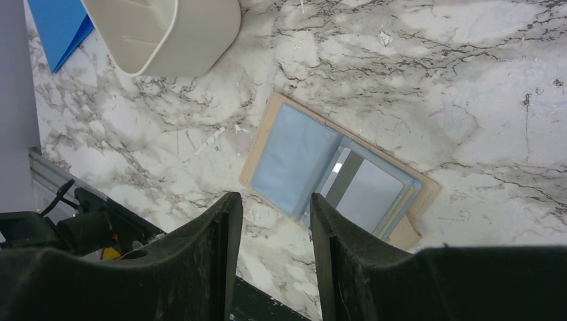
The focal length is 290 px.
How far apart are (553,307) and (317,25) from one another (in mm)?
241

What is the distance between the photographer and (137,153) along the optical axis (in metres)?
0.40

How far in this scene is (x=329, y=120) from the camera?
24.6 centimetres

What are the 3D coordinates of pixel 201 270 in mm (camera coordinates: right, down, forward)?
(-24, 31, 81)

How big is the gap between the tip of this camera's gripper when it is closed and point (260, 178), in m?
0.14

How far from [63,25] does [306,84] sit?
39.6 cm

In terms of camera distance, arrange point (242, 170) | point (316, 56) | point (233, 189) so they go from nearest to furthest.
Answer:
1. point (316, 56)
2. point (242, 170)
3. point (233, 189)

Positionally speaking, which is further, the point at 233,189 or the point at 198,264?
the point at 233,189

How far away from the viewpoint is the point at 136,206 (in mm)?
430

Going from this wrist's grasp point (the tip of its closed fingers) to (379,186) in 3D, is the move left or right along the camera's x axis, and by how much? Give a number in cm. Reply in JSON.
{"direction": "right", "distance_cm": 7.7}

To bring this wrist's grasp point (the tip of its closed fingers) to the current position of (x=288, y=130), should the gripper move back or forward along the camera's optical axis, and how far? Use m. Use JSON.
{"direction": "forward", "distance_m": 0.107}

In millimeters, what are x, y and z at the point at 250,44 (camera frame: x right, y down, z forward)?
(-33, -110, 271)

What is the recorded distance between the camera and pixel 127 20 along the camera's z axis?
27.8 cm

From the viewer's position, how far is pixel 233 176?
316mm

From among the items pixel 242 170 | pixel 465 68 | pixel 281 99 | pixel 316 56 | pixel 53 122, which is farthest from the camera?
pixel 53 122

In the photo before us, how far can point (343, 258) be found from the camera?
0.07m

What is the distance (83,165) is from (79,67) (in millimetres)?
163

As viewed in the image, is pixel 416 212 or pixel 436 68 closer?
pixel 436 68

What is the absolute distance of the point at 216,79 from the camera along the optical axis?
0.30m

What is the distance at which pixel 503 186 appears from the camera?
7.56 inches

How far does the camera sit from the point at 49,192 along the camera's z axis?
58.6 cm

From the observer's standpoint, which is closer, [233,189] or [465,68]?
[465,68]

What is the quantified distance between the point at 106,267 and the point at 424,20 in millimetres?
226

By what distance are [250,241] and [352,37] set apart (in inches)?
8.96

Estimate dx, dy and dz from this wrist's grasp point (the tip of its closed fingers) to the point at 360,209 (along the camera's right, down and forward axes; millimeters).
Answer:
(66, 20, 86)

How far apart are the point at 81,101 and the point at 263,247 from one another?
1.236 feet

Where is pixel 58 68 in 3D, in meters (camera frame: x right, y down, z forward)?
(-0.366, -0.151, 0.463)
